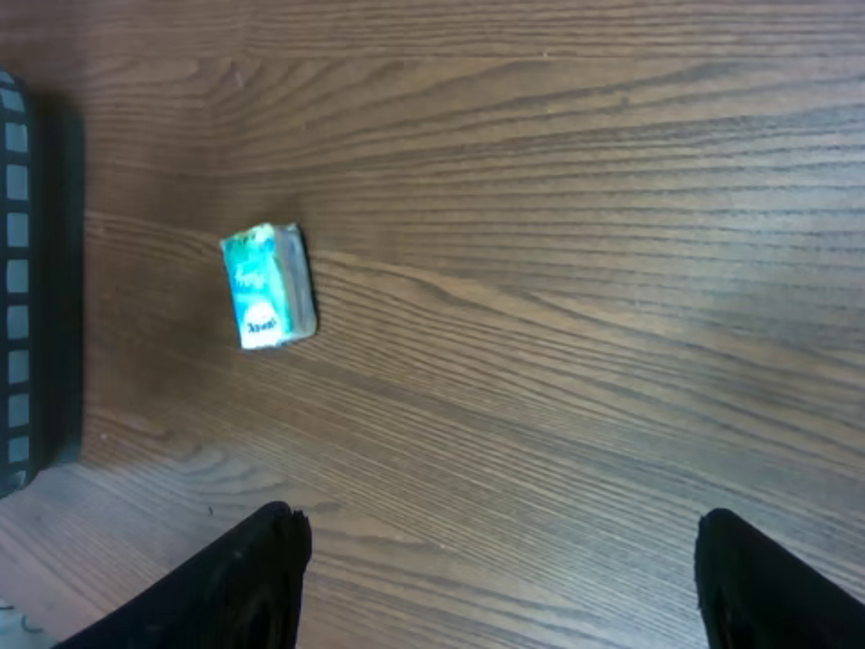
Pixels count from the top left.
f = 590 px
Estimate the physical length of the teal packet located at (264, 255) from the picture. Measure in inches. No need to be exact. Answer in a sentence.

The longest visible dimension of the teal packet located at (264, 255) is 3 inches.

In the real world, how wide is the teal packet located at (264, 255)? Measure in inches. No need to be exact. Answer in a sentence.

The teal packet located at (264, 255) has a width of 2 inches.

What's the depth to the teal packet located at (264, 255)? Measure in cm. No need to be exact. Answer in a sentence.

The teal packet located at (264, 255) is at a depth of 36 centimeters.

